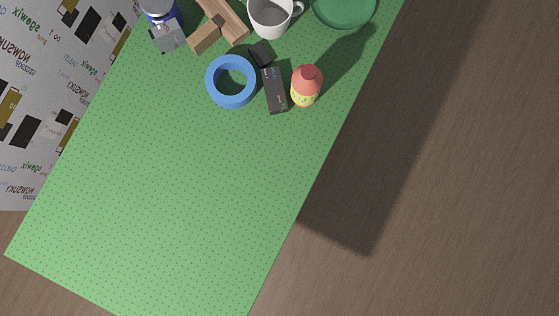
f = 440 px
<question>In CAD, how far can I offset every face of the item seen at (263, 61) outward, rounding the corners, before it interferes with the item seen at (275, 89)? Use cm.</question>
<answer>1</answer>
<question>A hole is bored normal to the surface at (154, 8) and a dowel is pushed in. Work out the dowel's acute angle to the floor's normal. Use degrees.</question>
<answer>0</answer>
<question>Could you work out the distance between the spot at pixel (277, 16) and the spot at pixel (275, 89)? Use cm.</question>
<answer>19</answer>
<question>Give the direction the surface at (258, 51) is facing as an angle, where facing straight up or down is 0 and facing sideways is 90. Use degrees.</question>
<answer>0</answer>
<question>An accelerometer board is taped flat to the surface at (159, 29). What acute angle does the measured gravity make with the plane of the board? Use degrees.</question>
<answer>90</answer>
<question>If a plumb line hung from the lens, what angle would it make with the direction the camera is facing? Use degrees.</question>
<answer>7</answer>
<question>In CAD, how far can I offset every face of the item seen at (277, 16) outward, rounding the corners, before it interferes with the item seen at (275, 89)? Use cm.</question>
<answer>7</answer>
